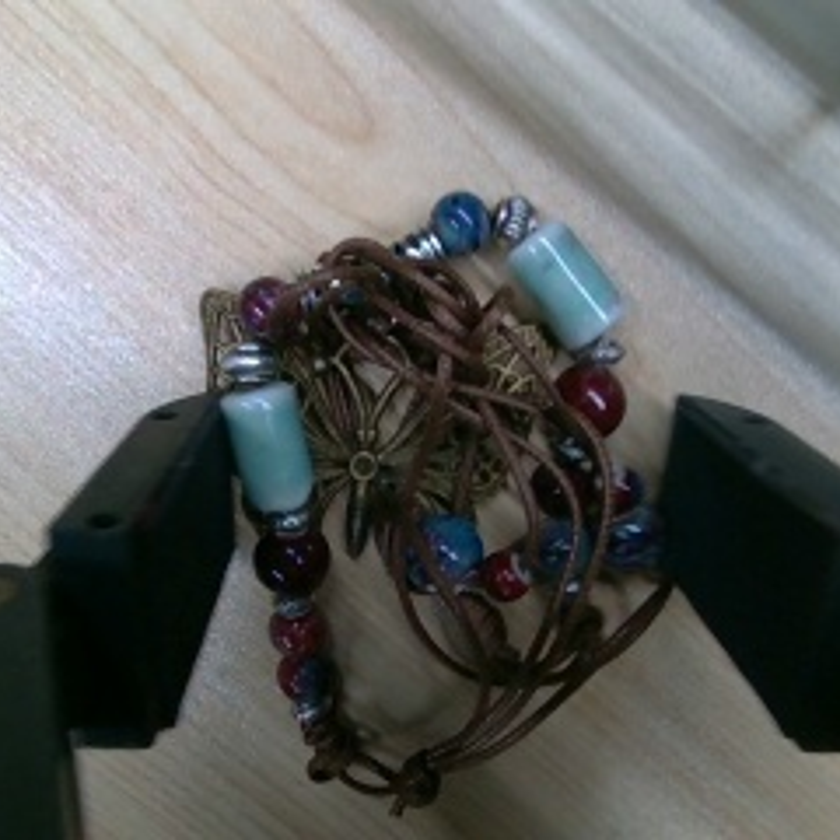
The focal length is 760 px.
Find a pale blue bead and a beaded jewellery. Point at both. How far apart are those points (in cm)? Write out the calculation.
Pale blue bead: pixel (568, 285), depth ≈ 9.5 cm
Beaded jewellery: pixel (397, 407), depth ≈ 10.4 cm
Gap in the image plane ≈ 2.6 cm
Depth gap = 10.4 − 9.5 = 0.9 cm
Distance = √(gap in the image plane² + depth gap²) = √(2.6² + 0.9²) = 2.8 cm
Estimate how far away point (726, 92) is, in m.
0.100
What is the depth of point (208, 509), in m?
0.079
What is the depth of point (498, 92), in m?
0.101
